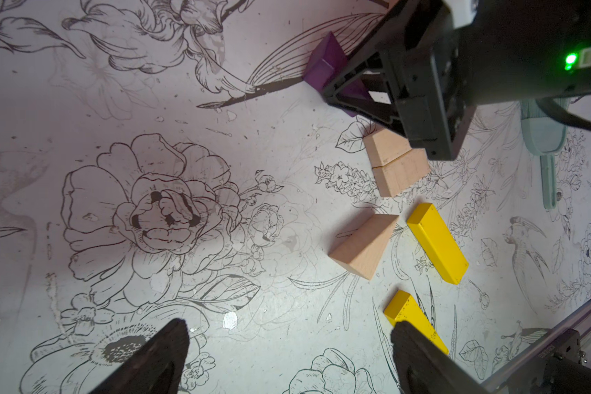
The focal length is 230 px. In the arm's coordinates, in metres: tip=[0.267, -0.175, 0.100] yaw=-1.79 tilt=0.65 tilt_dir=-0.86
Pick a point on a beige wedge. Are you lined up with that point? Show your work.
Beige wedge: at (364, 244)
Spot straight below the gripper: (243, 276)
Error right in the picture ≈ 0.095 m
Error up in the picture ≈ 0.020 m
Picture right, in the arm's axes = (cos(yaw), sin(yaw)) = (cos(-1.79), sin(-1.79)) = (-0.217, -0.976)
Picture up, in the arm's axes = (-sin(yaw), cos(yaw)) = (0.976, -0.217)
Move = error right × picture right + error up × picture up = 0.095 × (-0.217, -0.976) + 0.020 × (0.976, -0.217) = (-0.001, -0.097) m
Target = tip + move = (0.267, -0.175) + (-0.001, -0.097) = (0.266, -0.272) m
Distance to move = √((-0.001)² + (-0.097)²) = 0.097 m
Lined up (within 0.02 m)? 0.097 ≥ 0.02, so no
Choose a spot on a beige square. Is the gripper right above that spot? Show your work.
Beige square: at (395, 164)
Spot straight below the gripper: (243, 276)
Error right in the picture ≈ 0.141 m
Error up in the picture ≈ 0.088 m
Picture right, in the arm's axes = (cos(yaw), sin(yaw)) = (cos(-1.79), sin(-1.79)) = (-0.217, -0.976)
Picture up, in the arm's axes = (-sin(yaw), cos(yaw)) = (0.976, -0.217)
Move = error right × picture right + error up × picture up = 0.141 × (-0.217, -0.976) + 0.088 × (0.976, -0.217) = (0.055, -0.157) m
Target = tip + move = (0.267, -0.175) + (0.055, -0.157) = (0.322, -0.332) m
Distance to move = √(0.055² + (-0.157)²) = 0.166 m
Lined up (within 0.02 m)? 0.166 ≥ 0.02, so no
